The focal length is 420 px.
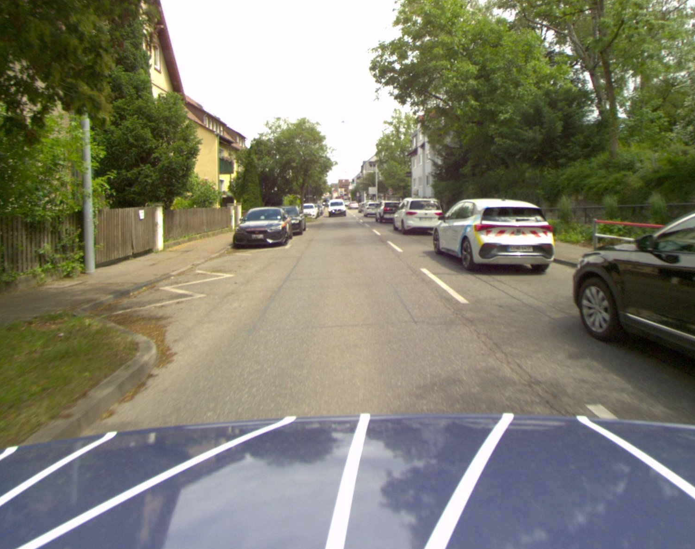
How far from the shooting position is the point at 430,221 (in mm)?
17878

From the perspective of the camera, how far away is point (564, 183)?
1743cm

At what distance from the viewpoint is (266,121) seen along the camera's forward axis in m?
32.1

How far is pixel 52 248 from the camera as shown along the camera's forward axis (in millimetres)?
8918

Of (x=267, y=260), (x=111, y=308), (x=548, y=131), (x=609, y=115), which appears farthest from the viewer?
(x=548, y=131)

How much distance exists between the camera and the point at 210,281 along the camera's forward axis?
31.9 ft

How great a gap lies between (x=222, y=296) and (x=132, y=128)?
25.8 ft

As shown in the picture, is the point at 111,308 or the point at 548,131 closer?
the point at 111,308

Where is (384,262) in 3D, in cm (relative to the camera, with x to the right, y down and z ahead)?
(99, -34, 1095)

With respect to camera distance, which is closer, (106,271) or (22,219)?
(22,219)

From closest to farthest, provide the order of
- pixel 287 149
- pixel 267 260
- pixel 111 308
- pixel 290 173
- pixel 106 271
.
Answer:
1. pixel 111 308
2. pixel 106 271
3. pixel 267 260
4. pixel 287 149
5. pixel 290 173

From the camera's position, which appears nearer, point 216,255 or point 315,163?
point 216,255

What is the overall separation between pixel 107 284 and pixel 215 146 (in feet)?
75.4

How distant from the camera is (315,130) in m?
31.2

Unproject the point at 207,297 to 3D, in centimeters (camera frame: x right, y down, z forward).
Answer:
(-249, 38, 790)

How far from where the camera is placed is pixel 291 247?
623 inches

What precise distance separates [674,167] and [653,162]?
300 centimetres

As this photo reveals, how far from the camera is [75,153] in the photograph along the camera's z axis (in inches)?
361

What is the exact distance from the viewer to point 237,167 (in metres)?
42.9

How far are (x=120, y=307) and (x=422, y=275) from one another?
5633 millimetres

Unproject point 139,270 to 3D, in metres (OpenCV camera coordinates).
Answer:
(-5.03, -0.15, 10.68)

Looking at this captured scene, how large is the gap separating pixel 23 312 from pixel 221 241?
1089 centimetres

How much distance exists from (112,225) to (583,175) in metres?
17.0
